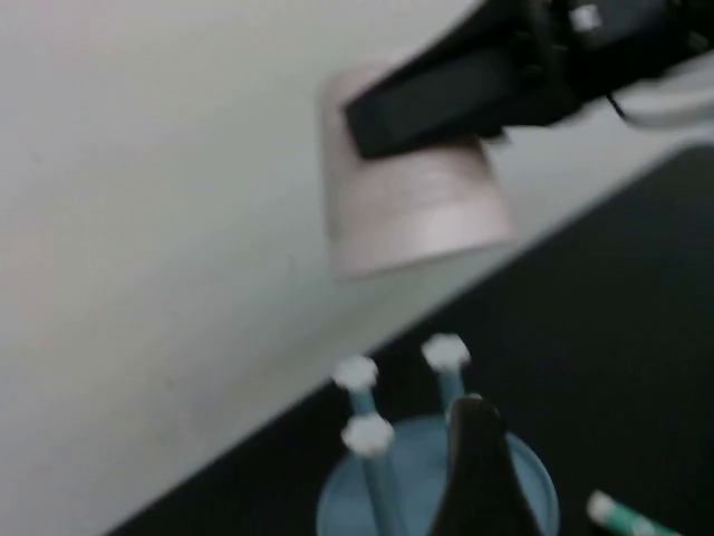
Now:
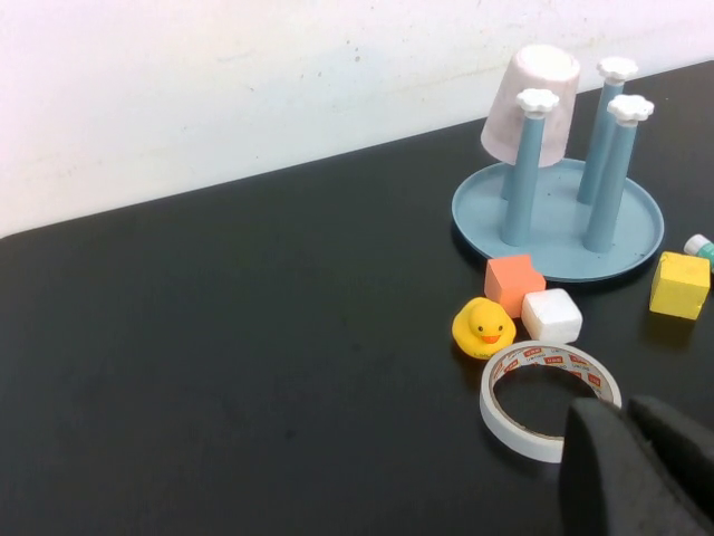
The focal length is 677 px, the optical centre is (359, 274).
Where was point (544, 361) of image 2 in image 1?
out of view
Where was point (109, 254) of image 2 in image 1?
out of view
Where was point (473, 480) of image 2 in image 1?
out of view
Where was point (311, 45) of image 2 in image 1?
[104, 404]
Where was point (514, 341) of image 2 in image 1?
out of view
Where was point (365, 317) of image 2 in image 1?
out of view
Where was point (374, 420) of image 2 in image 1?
out of view
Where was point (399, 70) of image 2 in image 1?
[222, 381]
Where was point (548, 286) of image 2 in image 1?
out of view
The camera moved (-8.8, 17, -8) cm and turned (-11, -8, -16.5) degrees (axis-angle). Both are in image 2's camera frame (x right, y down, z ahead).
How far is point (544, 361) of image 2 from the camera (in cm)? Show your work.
Same point in image 1: out of view, so can't triangulate
Estimated depth ~ 51.3 cm
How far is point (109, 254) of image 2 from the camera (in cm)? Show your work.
Same point in image 1: out of view, so can't triangulate
Estimated depth ~ 61.0 cm
